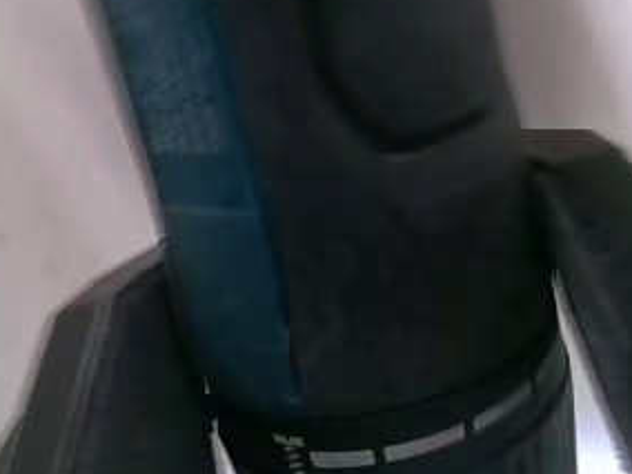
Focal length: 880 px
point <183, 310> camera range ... 8 centimetres.
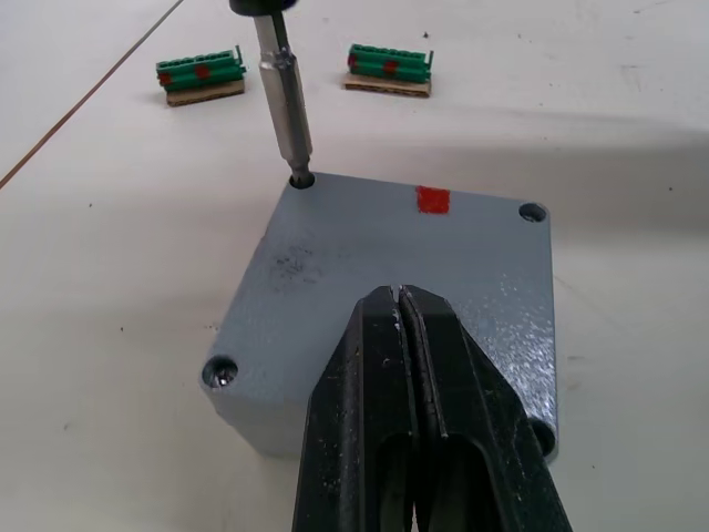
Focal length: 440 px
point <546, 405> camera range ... 9 centimetres.
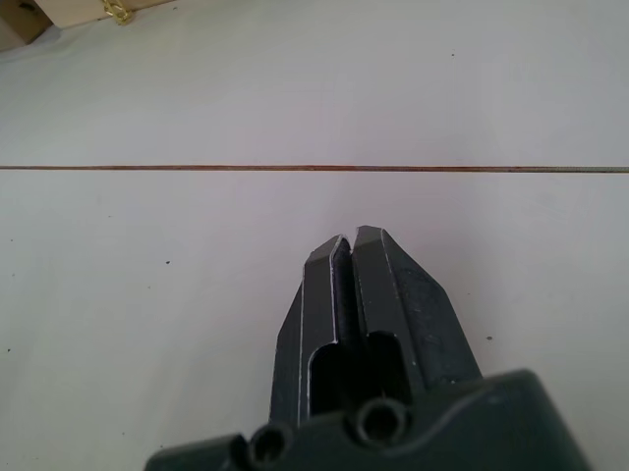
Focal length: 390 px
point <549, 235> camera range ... 10 centimetres.
